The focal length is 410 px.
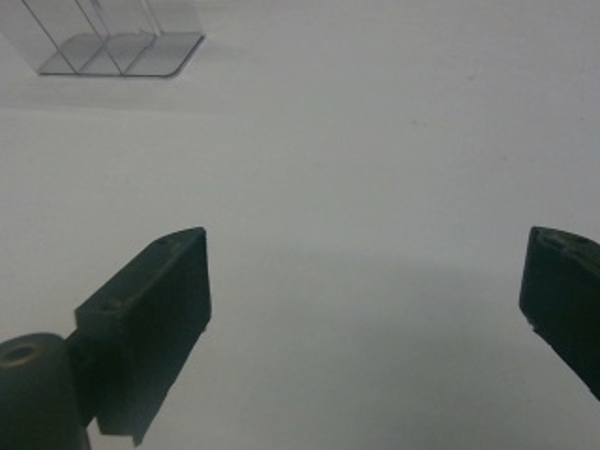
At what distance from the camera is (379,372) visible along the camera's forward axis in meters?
0.150

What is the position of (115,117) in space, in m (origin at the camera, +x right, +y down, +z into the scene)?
(-0.122, -0.072, 0.279)

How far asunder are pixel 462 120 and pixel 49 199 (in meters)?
0.237

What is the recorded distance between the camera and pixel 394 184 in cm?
20.1

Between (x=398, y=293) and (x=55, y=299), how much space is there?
0.521 feet

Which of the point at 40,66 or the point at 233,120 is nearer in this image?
the point at 233,120

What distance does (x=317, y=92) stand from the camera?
256 millimetres

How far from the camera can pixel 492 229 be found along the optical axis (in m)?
0.176

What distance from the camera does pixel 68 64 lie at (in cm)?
31.1

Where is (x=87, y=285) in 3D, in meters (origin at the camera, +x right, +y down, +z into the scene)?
(-0.100, 0.029, 0.199)

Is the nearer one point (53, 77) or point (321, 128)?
point (321, 128)

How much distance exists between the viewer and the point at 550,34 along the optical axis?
0.249m

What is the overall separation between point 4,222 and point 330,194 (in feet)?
0.601

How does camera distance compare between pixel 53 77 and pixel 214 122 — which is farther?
pixel 53 77

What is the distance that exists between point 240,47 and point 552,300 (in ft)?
0.927

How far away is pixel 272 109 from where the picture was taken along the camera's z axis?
254mm

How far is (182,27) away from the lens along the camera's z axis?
0.309 meters
